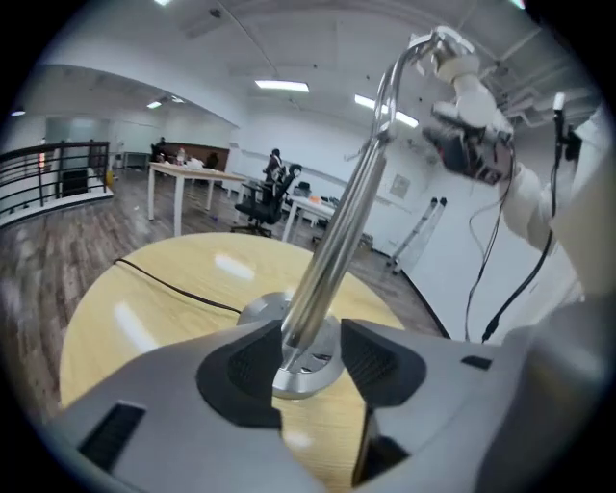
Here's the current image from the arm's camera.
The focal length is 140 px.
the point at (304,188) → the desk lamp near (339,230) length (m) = 4.16
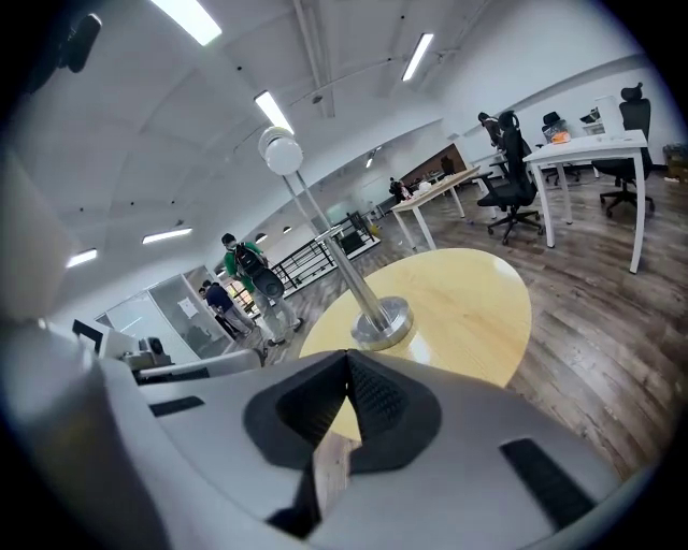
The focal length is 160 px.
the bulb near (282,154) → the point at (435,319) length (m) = 0.38
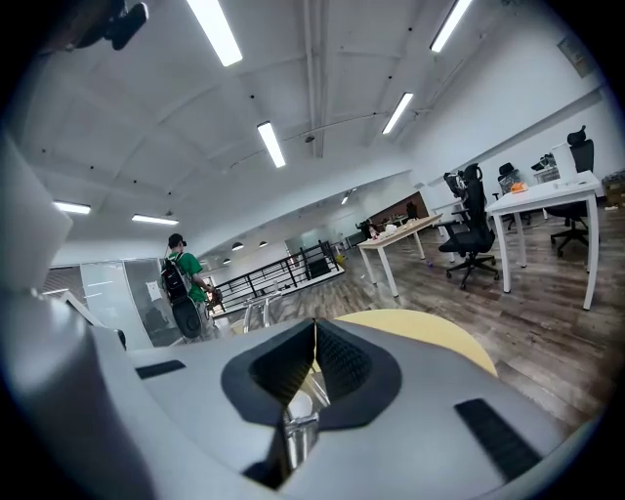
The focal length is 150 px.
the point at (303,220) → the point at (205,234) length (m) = 3.30
